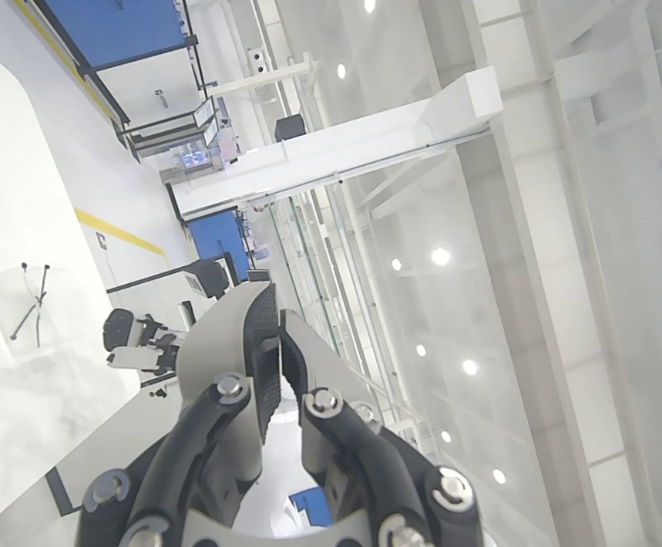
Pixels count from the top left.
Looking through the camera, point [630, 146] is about 3.04 m away.
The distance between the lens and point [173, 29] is 2.02 m.
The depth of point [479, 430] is 4.29 m.
